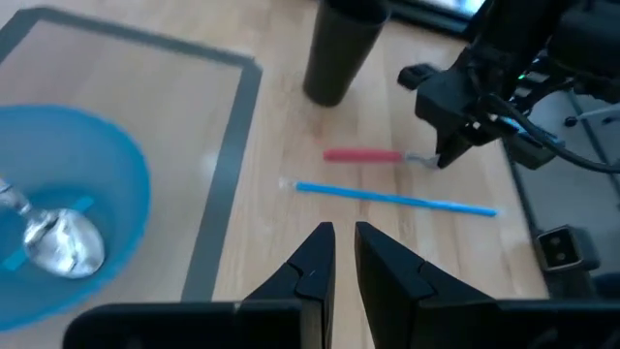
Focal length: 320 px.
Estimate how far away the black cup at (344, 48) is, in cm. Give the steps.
Real size: about 6.5 cm
Edges: (314, 32), (364, 60)
Size in the image = sqrt((364 - 314)^2 + (60 - 32)^2) = 57 px
Depth = focal length * real size / size in the image = 320 * 6.5 / 57 = 36.5 cm
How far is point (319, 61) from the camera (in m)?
0.372
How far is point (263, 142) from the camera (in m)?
0.370
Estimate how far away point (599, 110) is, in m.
2.142
